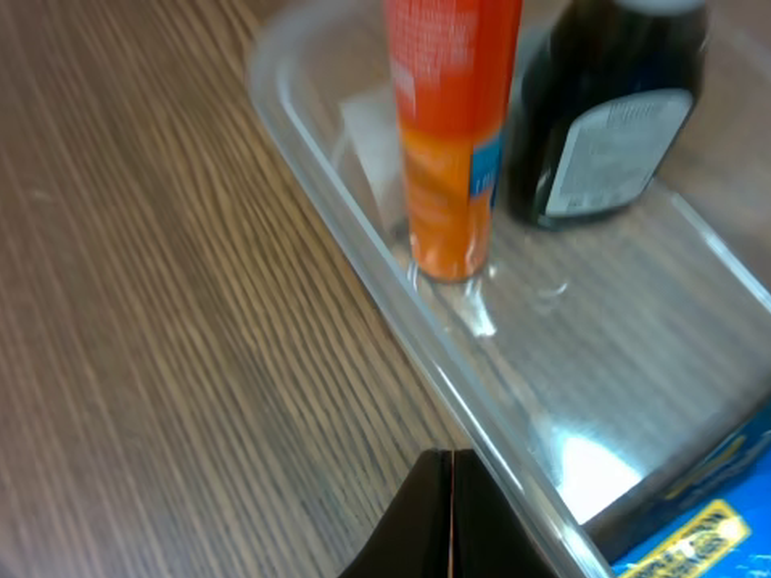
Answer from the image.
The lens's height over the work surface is 18.0 cm.
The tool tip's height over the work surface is 7.9 cm.
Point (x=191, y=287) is 0.0 cm above the work surface.
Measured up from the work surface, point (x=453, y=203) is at 5.2 cm.
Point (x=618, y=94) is 7.0 cm above the work surface.
